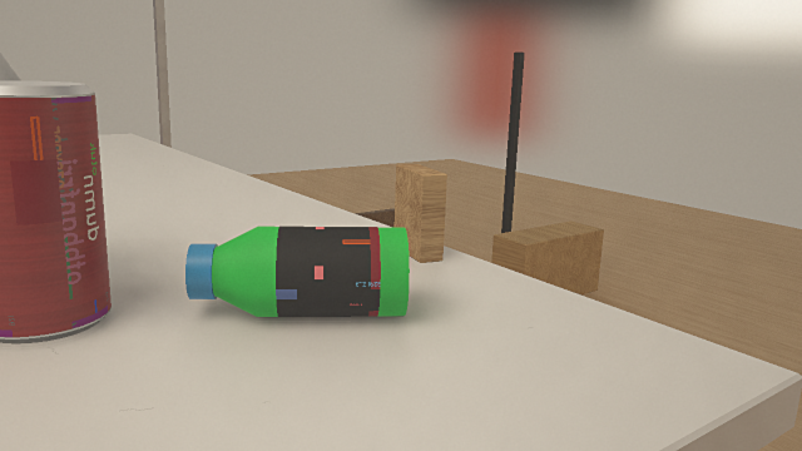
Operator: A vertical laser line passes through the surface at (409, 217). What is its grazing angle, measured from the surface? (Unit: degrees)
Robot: ~0°.
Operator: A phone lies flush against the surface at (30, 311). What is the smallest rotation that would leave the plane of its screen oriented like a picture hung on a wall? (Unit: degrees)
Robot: ~0°.
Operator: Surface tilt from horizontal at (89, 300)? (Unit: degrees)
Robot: ~90°.
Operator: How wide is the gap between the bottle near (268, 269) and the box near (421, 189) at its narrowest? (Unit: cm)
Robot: ~7.3 cm.
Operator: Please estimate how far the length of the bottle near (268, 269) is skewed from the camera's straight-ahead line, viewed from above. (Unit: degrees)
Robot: ~84°.
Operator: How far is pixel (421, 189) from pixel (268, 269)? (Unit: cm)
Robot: ~15.3 cm.
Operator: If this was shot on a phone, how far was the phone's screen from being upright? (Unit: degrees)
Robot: ~14°.
